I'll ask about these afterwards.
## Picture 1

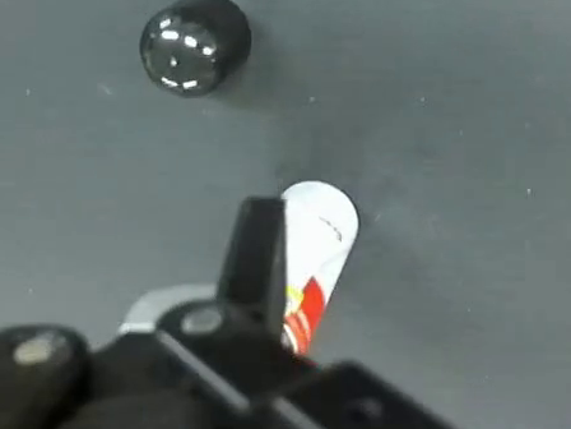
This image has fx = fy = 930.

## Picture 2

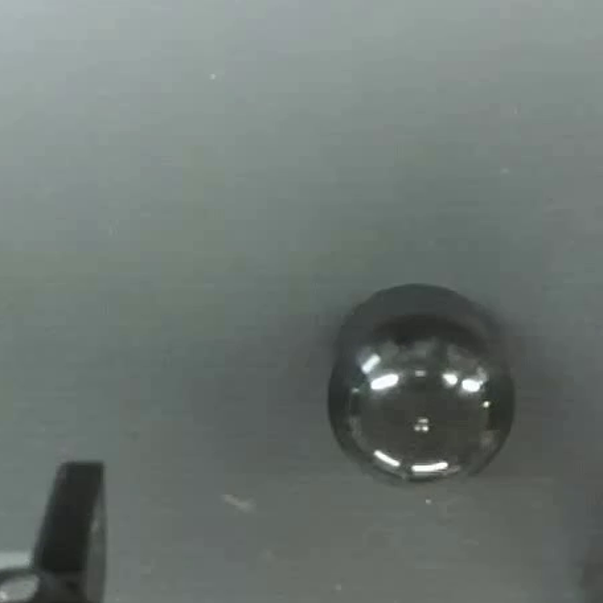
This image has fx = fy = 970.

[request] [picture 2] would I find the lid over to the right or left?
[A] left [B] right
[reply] B
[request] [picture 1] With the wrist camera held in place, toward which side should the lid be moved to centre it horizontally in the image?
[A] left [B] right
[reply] B
